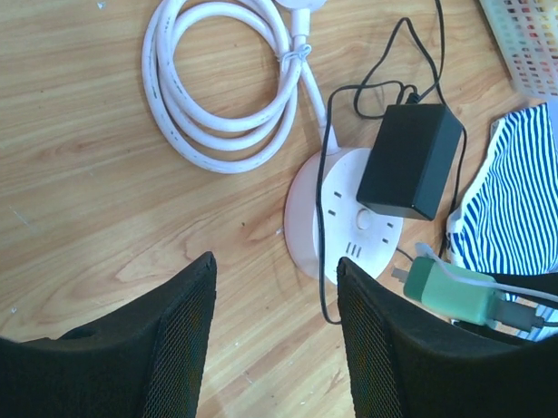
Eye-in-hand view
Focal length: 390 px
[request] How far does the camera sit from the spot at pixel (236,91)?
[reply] Around 9.2 in.
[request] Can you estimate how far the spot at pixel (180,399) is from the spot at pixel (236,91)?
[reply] Around 7.1 in.
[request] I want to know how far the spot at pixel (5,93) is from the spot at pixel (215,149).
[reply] Around 4.0 in.
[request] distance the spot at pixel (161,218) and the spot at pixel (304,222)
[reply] Around 3.5 in.
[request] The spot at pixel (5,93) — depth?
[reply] Around 6.4 in.
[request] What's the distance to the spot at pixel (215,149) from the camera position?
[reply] Around 8.9 in.
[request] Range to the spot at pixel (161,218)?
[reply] Around 8.3 in.
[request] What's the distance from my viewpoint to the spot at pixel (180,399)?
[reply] Around 3.7 in.
